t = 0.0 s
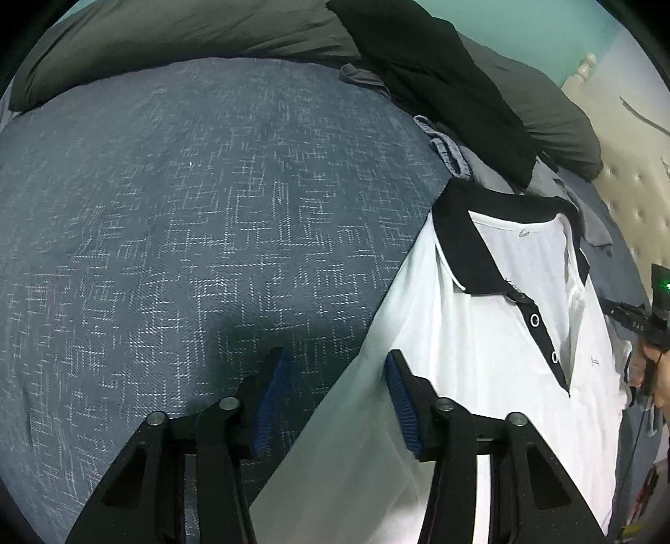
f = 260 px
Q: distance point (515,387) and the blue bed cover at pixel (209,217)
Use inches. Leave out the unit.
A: 9.4
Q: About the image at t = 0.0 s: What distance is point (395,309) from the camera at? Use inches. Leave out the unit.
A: 5.7
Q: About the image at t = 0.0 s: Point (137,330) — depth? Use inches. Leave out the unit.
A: 4.2
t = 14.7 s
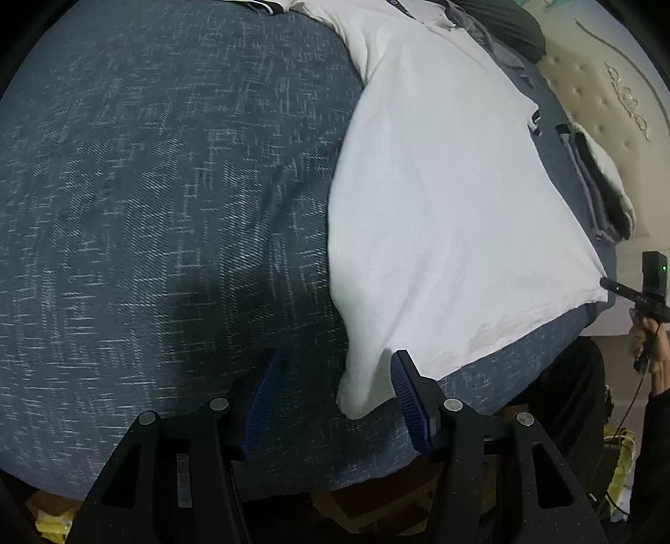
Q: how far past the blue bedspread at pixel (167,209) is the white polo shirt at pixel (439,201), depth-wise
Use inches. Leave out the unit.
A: 2.6
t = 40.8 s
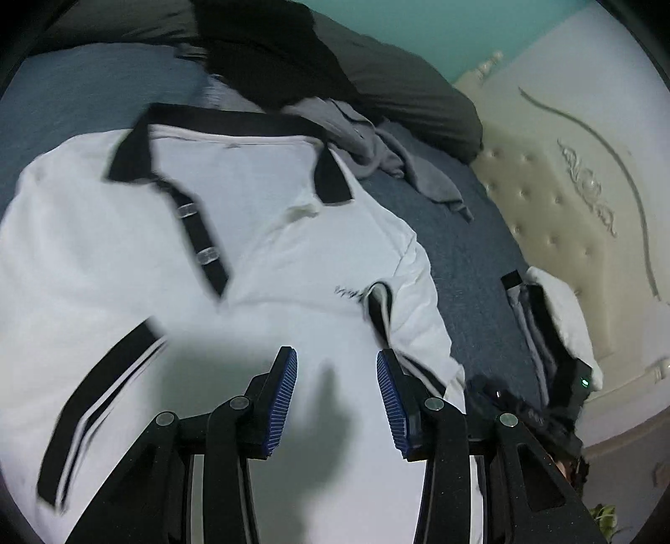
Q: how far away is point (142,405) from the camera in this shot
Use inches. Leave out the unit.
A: 4.4
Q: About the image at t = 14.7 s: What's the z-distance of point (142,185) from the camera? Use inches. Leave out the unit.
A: 4.1
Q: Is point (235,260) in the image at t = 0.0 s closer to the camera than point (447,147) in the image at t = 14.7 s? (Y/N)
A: Y
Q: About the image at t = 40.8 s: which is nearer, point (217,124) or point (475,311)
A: point (217,124)
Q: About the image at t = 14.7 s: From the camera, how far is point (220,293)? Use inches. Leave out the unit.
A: 4.6
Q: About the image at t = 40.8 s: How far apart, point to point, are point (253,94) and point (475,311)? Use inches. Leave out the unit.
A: 19.5
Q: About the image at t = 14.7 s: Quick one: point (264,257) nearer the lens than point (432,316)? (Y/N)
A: Y
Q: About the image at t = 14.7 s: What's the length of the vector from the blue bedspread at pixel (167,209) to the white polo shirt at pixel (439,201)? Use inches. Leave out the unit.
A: 7.1
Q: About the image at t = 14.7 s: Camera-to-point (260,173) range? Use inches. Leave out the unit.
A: 5.2
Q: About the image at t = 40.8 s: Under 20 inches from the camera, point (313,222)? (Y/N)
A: Y
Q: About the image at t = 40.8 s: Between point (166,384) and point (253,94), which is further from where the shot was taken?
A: point (253,94)
